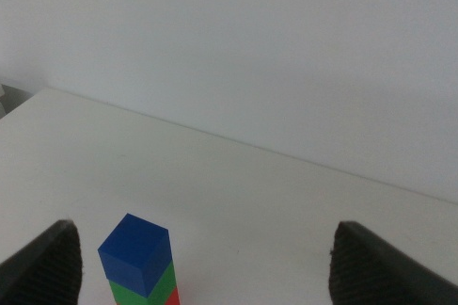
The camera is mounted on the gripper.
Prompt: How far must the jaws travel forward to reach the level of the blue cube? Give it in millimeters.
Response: 228

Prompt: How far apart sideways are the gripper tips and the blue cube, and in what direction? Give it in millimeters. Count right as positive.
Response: -53

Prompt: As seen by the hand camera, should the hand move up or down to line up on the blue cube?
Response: down

